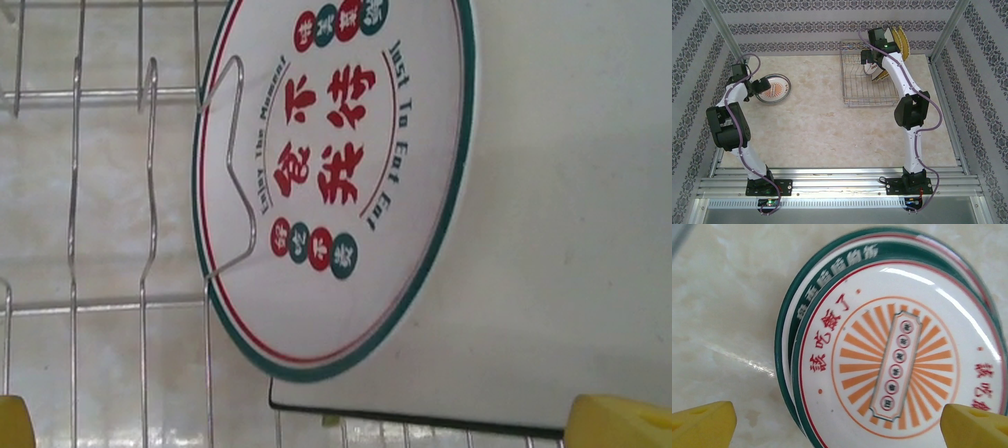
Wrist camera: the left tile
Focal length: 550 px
the plain white square plate at pixel (588, 155) horizontal side vs hand:
Right
the dish rack at pixel (75, 155) horizontal side vs hand:
Left
the plain white square plate at pixel (588, 155) vertical alignment error from the tool axis, hand camera:
Up 0.027 meters
forward distance from fingertips along the gripper's pointing direction to the dish rack at pixel (75, 155):
0.209 meters
